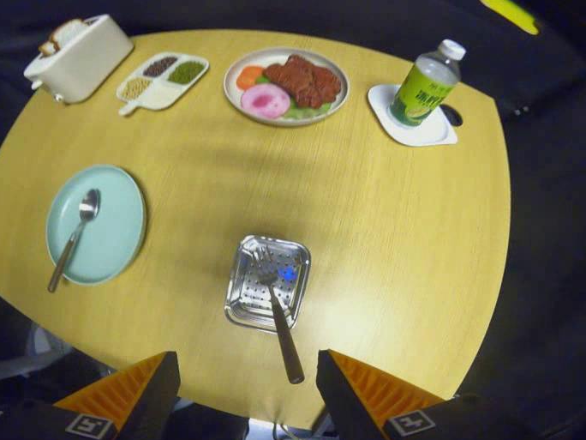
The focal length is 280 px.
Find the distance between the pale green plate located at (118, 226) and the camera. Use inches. 14.3 in
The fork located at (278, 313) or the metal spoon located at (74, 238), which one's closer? the fork
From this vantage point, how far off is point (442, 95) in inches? 11.7 in
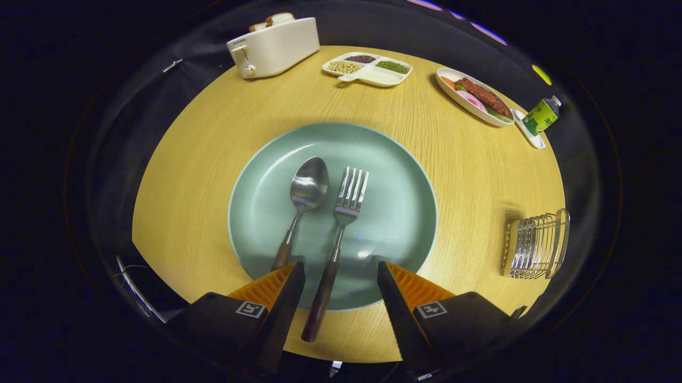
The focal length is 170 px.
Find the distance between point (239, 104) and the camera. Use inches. 9.1 in
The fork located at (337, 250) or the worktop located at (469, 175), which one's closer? the fork
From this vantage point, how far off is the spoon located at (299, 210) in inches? 6.6 in
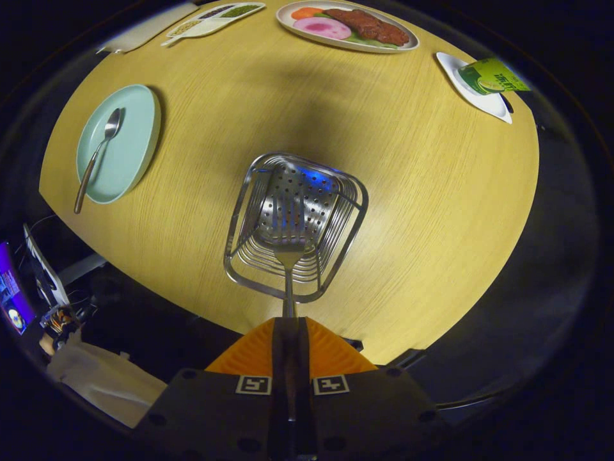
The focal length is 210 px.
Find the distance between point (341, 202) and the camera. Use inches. 8.1 in
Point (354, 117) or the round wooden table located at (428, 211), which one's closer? point (354, 117)
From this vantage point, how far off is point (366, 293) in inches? 10.0 in
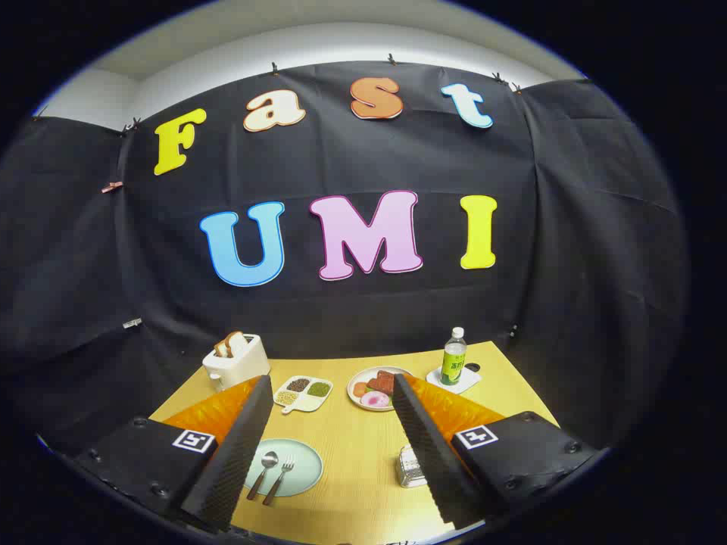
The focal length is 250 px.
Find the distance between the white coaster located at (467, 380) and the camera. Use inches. 24.3 in
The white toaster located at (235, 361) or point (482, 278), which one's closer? the white toaster located at (235, 361)
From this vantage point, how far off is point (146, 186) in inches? 25.2 in
